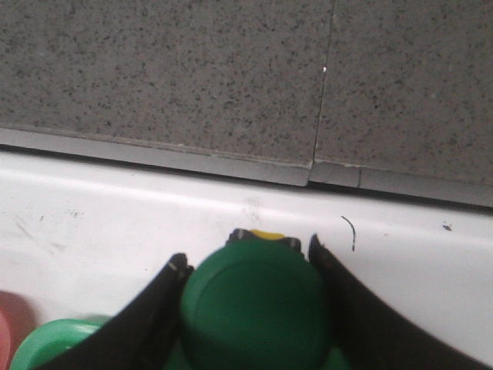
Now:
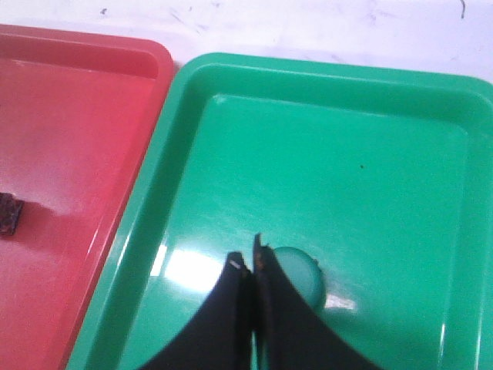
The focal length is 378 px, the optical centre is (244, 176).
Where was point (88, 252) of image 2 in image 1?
out of view
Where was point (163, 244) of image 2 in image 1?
out of view
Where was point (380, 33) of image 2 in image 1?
hidden
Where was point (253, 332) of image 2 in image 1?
on the gripper
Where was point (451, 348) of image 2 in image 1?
out of view
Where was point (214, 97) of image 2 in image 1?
hidden
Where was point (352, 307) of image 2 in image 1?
out of view
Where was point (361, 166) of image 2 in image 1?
out of view
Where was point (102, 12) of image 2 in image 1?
out of view
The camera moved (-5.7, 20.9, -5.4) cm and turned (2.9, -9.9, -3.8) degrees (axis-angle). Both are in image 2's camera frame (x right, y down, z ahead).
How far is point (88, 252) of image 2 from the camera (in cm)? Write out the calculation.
In image 1: out of view, so can't triangulate
Depth ≈ 28.4 cm
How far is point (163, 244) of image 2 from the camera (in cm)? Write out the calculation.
In image 1: out of view, so can't triangulate
Depth ≈ 30.4 cm
